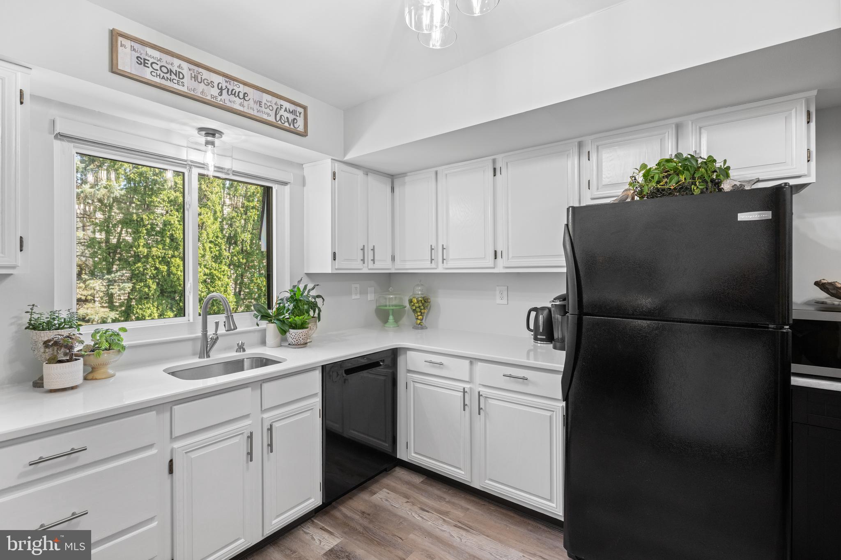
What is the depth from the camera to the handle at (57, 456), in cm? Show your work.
Edge pixels: (28, 464), (87, 447)
Physical size across the line of sight ~ 19.5 cm
Size in pixels = sqrt((87 - 28)**2 + (464 - 447)**2) = 61 px
Focal length ~ 370 px
Depth = focal length * physical size / size in pixels = 370 * 19.5 / 61 = 118.3 cm
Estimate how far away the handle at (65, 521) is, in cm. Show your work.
Edge pixels: (37, 529), (87, 511)
Physical size across the line of sight ~ 17.0 cm
Size in pixels = sqrt((87 - 37)**2 + (529 - 511)**2) = 53 px
Depth = focal length * physical size / size in pixels = 370 * 17.0 / 53 = 118.7 cm
